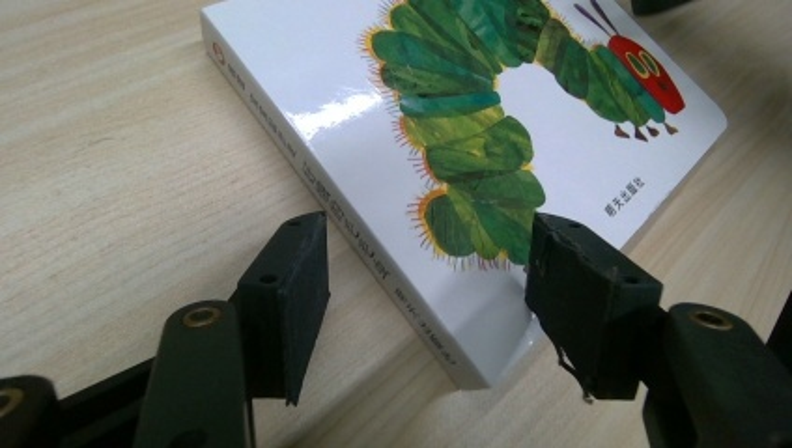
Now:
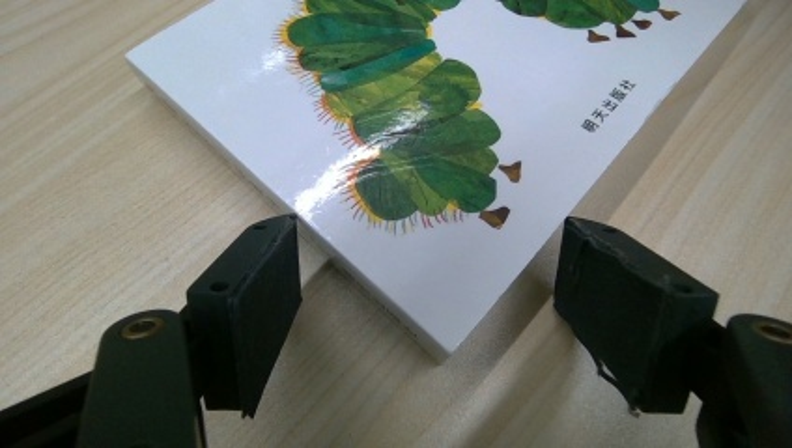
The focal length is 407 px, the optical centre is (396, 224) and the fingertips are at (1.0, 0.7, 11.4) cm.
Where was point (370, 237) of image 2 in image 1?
[433, 267]
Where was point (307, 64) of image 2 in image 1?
[388, 80]
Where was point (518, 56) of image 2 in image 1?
[561, 132]
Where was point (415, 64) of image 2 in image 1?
[482, 112]
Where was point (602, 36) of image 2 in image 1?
[624, 133]
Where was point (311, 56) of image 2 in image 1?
[392, 74]
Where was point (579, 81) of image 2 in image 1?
[606, 169]
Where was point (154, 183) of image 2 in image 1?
[196, 155]
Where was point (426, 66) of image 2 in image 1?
[491, 117]
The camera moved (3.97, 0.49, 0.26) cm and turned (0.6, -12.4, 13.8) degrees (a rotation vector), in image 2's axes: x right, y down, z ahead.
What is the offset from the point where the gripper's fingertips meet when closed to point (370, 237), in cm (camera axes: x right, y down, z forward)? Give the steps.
Match in image 1: (433, 267)
Lens distortion: small
Without the rotation = (433, 267) rotated by (-0.6, 12.4, -13.8) degrees = (535, 252)
Shift in x = 535 - 370 = 165 px
Pixels from centre = 535 - 396 = 139 px
Depth = (focal length * move right - pixels from centre * move ahead) / shift = (407 * 3.97 - 139 * 0.26) / 165 = (1615.79 - 36.14) / 165 = 1579.65 / 165 = 9.6 cm
Right of the camera = (x - centre x) * depth / focal length = (370 - 396) * 9.6 / 407 = -0.6 cm
Down from the camera = (y - centre y) * depth / focal length = (237 - 224) * 9.6 / 407 = 0.3 cm
Offset = (right, down, depth) - fingertips = (-0.6, 0.3, 9.6) - (1.0, 0.7, 11.4) = (-1.6, -0.4, -1.8) cm
Between the fingers? yes
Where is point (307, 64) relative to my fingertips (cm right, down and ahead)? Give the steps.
Match in image 1: (388, 80)
Lens distortion: small
Without the rotation = (388, 80) rotated by (-0.6, 12.4, -13.8) degrees = (442, 79)
Shift in x = 442 - 307 = 135 px
Pixels from centre = 442 - 396 = 46 px
Depth = (focal length * move right - pixels from centre * move ahead) / shift = (407 * 3.97 - 46 * 0.26) / 135 = (1615.79 - 11.96) / 135 = 1603.83 / 135 = 11.9 cm
Right of the camera = (x - centre x) * depth / focal length = (307 - 396) * 11.9 / 407 = -2.6 cm
Down from the camera = (y - centre y) * depth / focal length = (64 - 224) * 11.9 / 407 = -4.7 cm
Offset = (right, down, depth) - fingertips = (-2.6, -4.7, 11.9) - (1.0, 0.7, 11.4) = (-3.6, -5.4, 0.5) cm
Between the fingers? no
